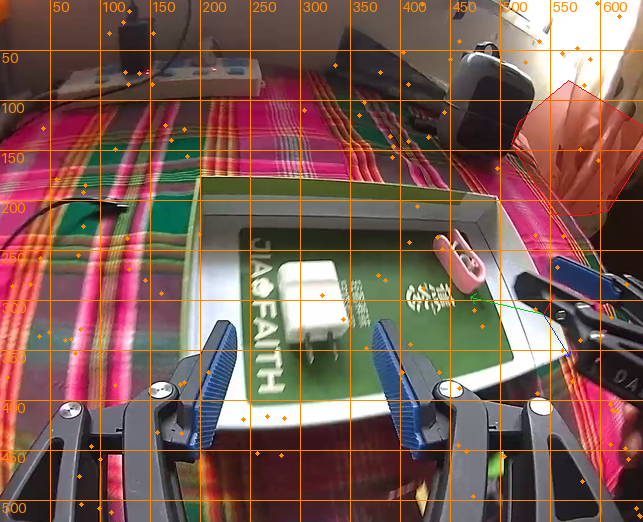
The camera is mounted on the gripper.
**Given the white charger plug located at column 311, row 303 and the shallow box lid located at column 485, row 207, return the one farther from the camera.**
The shallow box lid.

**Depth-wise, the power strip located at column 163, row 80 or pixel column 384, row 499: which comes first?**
Pixel column 384, row 499.

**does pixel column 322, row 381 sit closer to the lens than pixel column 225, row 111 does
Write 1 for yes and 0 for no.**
1

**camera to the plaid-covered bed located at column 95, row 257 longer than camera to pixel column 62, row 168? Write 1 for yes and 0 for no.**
0

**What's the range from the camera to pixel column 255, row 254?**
20.4 cm.

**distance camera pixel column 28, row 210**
17.5 cm.

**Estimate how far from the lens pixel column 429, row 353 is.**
19.0 cm.

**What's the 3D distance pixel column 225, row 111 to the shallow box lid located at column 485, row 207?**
27.8 cm.

